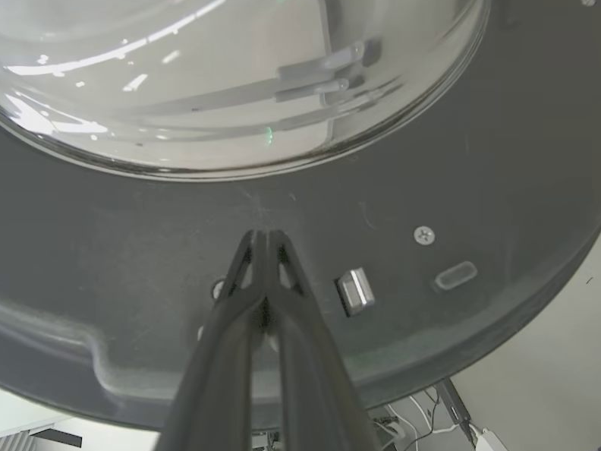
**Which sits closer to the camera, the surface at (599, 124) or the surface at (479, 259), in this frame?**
That's the surface at (479, 259).

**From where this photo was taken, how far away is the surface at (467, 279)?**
The surface at (467, 279) sits about 147 mm away.

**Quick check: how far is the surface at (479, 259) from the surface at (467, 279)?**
Best guess: 10 mm.

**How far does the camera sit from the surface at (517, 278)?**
150 mm.

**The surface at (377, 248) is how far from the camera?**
Estimated at 150 mm.

